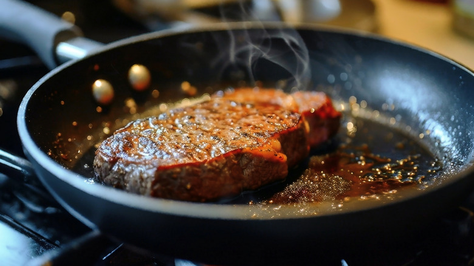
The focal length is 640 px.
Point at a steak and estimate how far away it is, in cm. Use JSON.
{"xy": [217, 145], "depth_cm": 37.7}
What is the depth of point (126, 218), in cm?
31.1
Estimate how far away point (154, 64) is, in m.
0.510
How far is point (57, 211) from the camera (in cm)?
39.6
